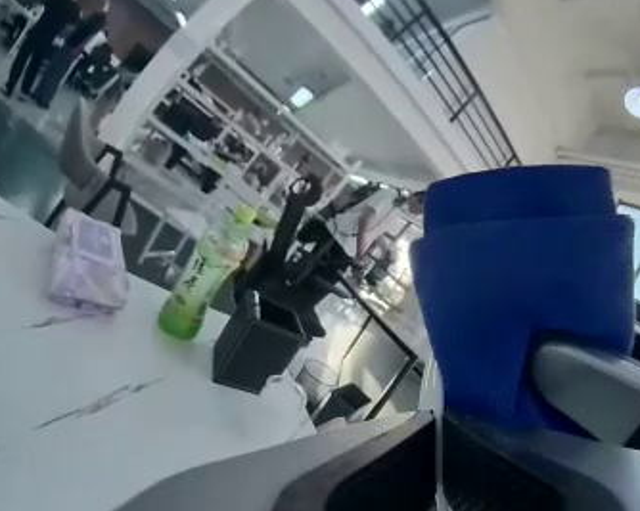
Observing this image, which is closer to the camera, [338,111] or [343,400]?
[343,400]

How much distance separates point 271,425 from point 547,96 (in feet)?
19.093

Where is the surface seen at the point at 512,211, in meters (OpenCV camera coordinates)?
(0.083, -0.021, 0.108)

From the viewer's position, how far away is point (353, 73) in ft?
9.378

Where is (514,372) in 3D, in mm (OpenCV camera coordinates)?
(84, 54, 104)

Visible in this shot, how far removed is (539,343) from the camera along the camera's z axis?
3.96 inches

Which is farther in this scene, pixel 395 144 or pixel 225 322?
pixel 395 144

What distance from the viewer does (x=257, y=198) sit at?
230.9 centimetres

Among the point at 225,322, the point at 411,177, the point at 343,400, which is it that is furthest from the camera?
the point at 411,177

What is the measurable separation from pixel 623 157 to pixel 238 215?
6091 millimetres

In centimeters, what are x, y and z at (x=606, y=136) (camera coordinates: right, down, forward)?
(521.0, -248.5, 353.6)

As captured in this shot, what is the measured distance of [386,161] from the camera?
187.37 inches

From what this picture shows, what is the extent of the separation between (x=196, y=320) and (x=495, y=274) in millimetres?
441

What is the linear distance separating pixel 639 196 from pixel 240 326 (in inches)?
228.49

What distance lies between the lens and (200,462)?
0.283 meters

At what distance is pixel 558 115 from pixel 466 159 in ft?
8.837

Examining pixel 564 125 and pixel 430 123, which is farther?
pixel 564 125

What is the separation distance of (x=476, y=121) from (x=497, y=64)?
1.078 meters

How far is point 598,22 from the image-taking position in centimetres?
232.9

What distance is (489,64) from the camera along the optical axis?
3.337 metres

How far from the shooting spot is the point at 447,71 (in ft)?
10.564

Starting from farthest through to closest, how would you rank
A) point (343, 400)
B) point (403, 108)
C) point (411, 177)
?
point (411, 177) > point (403, 108) > point (343, 400)

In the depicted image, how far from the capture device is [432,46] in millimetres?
3183
